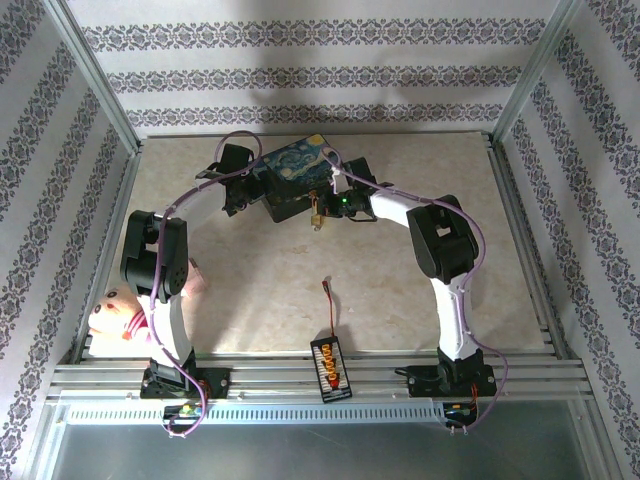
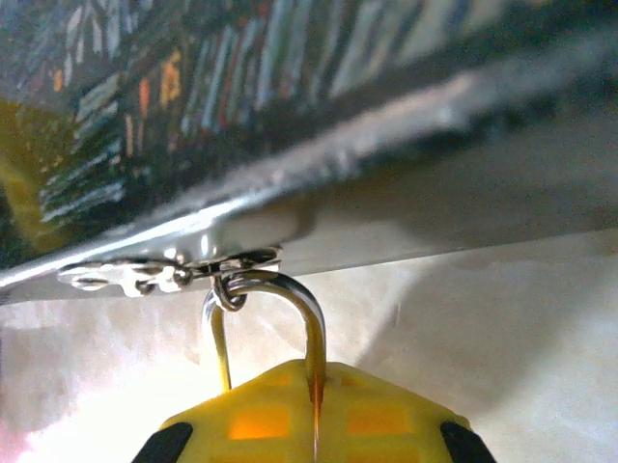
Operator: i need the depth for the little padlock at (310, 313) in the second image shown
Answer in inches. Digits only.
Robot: 3.5
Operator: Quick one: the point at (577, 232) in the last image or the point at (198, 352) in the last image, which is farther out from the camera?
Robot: point at (198, 352) in the last image
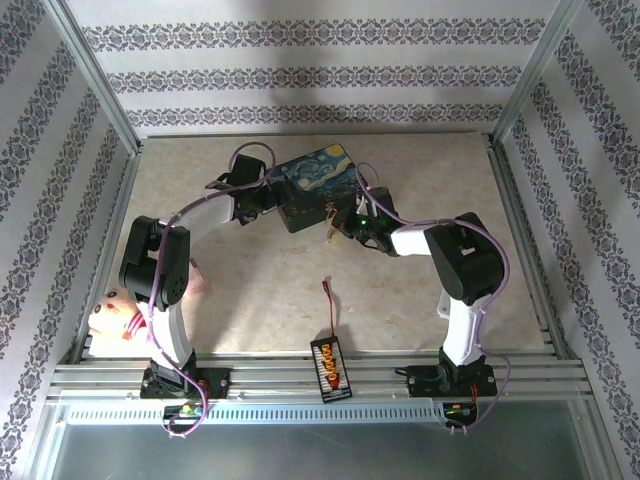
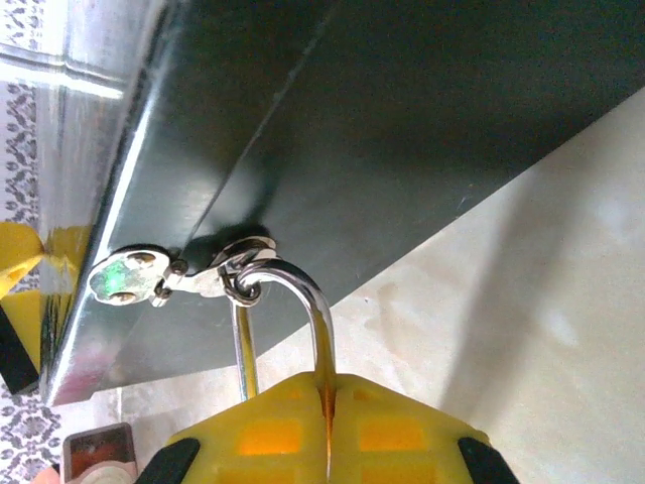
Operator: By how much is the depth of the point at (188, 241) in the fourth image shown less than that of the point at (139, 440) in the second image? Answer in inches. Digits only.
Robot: 4.1
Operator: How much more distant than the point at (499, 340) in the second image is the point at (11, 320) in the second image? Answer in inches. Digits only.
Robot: 8.8
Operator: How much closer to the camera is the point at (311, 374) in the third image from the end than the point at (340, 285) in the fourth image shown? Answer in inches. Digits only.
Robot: 2.0
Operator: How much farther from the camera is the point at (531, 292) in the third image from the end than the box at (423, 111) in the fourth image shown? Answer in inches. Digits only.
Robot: 0.9
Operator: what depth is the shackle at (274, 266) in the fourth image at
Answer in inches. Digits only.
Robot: 3.3
